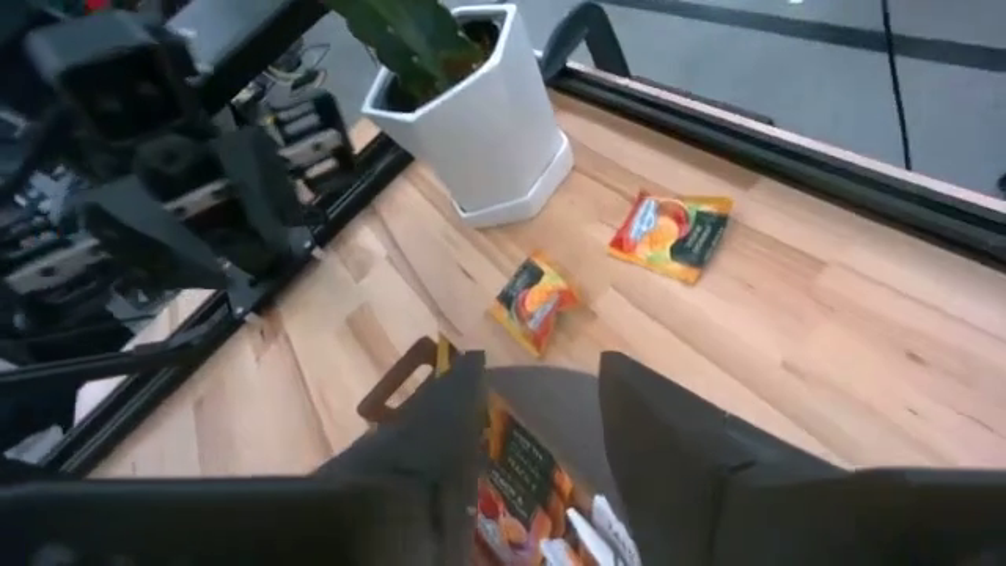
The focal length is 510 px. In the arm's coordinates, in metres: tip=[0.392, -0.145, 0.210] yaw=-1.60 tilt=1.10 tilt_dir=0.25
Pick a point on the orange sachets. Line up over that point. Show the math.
Orange sachets: at (535, 299)
Going straight down, the gripper lands at: (723, 555)
Error right in the image ~ -0.089 m
Error up in the image ~ 0.181 m
Image right, in the arm's axes = (cos(yaw), sin(yaw)) = (cos(-1.60), sin(-1.60)) = (-0.029, -1.000)
Image up, in the arm's axes = (-sin(yaw), cos(yaw)) = (1.000, -0.029)
Move = error right * image right + error up * image up = -0.089 * (-0.029, -1.000) + 0.181 * (1.000, -0.029) = (0.184, 0.084) m
Target = tip + move = (0.392, -0.145) + (0.184, 0.084) = (0.576, -0.061) m
Distance to move = sqrt(0.184**2 + 0.084**2) = 0.202 m
Lined up to begin with (within 0.02 m)? 0.202 >= 0.02, so no
